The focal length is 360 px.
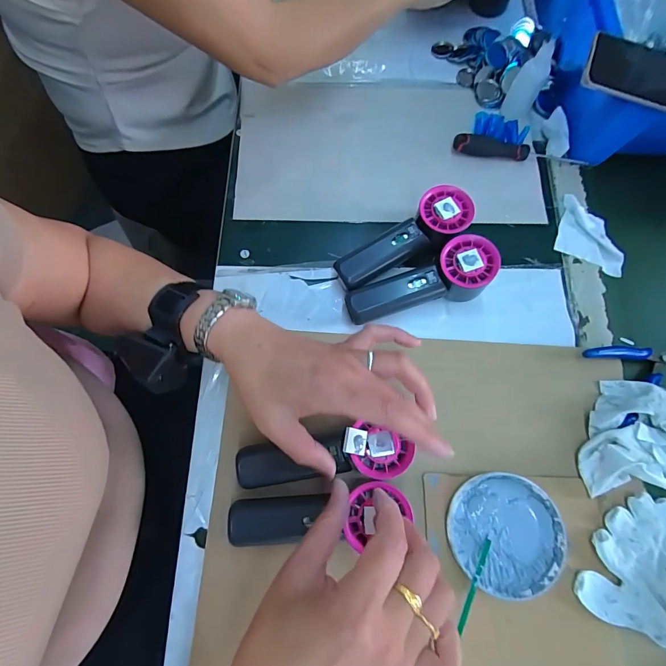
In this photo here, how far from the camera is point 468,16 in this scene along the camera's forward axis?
548 millimetres

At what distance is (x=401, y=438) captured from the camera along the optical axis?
319 millimetres

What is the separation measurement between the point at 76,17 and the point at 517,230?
531 mm

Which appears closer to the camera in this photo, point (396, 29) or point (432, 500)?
point (432, 500)

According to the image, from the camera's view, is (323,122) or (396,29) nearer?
(323,122)

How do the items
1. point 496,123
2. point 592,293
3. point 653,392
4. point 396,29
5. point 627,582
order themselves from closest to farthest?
point 627,582, point 653,392, point 592,293, point 496,123, point 396,29

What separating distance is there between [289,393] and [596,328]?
0.359 meters

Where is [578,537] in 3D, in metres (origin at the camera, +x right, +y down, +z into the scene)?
(0.230, 0.191, 0.342)

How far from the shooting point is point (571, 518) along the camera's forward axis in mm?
347

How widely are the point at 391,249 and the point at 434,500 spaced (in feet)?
0.832

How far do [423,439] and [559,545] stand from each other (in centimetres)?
20.5

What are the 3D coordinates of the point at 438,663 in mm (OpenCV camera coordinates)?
(61, 192, 212)

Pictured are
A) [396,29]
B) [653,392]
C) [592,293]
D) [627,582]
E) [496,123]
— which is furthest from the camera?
[396,29]

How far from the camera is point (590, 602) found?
0.323 m

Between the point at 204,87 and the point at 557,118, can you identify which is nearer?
the point at 557,118

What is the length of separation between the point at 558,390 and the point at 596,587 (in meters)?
0.177

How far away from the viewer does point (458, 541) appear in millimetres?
336

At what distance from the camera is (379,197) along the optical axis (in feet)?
1.482

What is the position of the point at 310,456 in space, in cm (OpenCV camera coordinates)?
(-1.7, 9.3, 27.5)

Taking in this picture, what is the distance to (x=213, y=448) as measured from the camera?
1.187 ft

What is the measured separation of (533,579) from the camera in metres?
0.323

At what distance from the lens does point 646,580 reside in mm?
325

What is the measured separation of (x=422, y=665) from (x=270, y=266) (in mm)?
360
